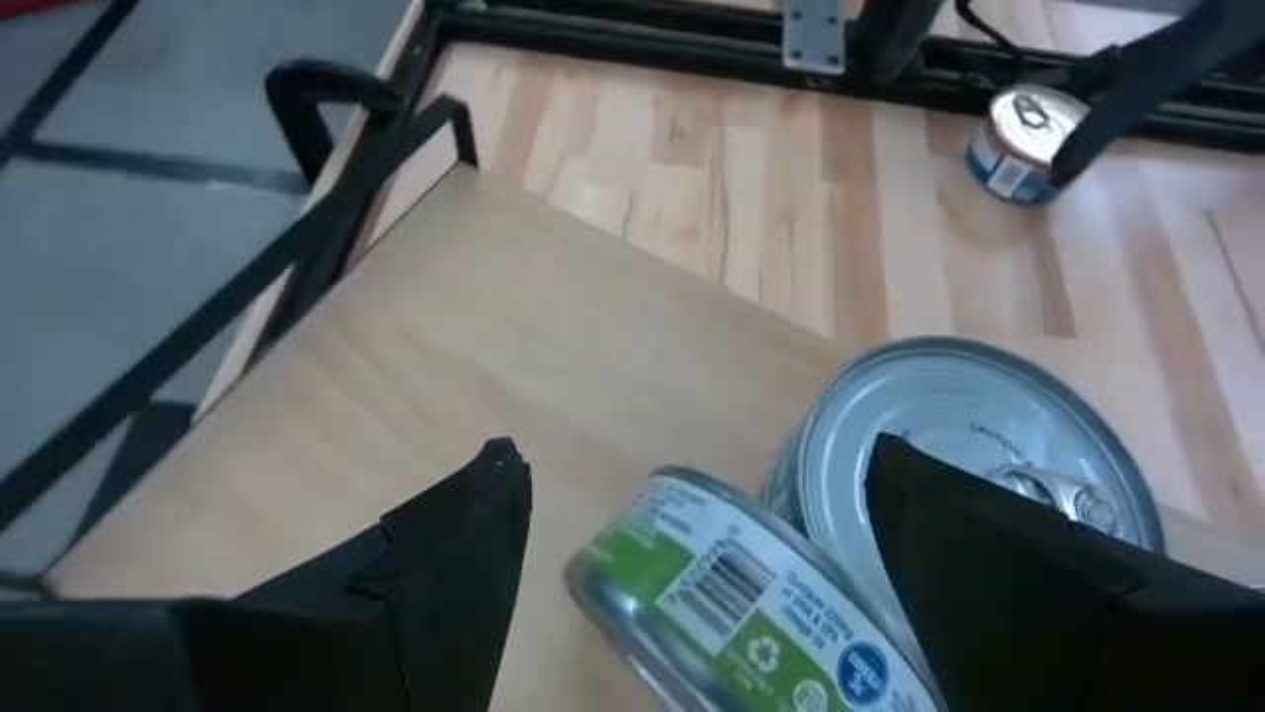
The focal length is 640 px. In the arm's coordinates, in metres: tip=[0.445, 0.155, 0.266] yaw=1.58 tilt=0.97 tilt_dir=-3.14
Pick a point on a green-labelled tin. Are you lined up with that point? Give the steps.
Green-labelled tin: at (742, 602)
Where the gripper would land if lowered vertically: (691, 511)
Gap right in the picture ≈ 0.008 m
Gap up in the picture ≈ -0.018 m
Picture right, in the arm's axes = (cos(yaw), sin(yaw)) = (cos(1.58), sin(1.58)) = (-0.009, 1.000)
Picture up, in the arm's axes = (-sin(yaw), cos(yaw)) = (-1.000, -0.009)
Move = gap right · picture right + gap up · picture up = 0.008 · (-0.009, 1.000) + (-0.018) · (-1.000, -0.009) = (0.018, 0.008) m
Goal = tip + move = (0.445, 0.155) + (0.018, 0.008) = (0.463, 0.163) m
Distance to move = √(0.018² + 0.008²) = 0.01970 m
Lined up (within 0.02 m)? 0.01970 < 0.02, so yes
